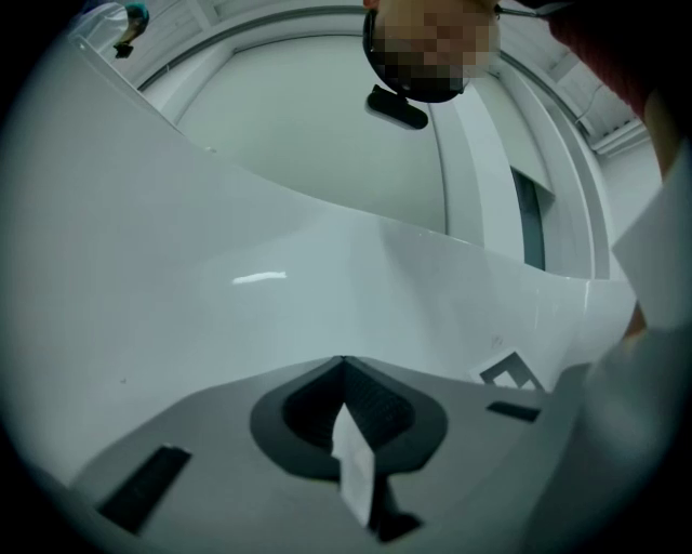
> Could you figure out which of the spot at pixel 439,173 and the spot at pixel 482,210 is farther away? Reply in plain English.
The spot at pixel 439,173, I'd say.
> From the camera, how far is the spot at pixel 302,152 in millimetres? Reply in plain English.
498 millimeters.
> So how far away from us is the spot at pixel 397,146 in this picture in millimetres? Reply in plain English.
I'd estimate 513 millimeters.
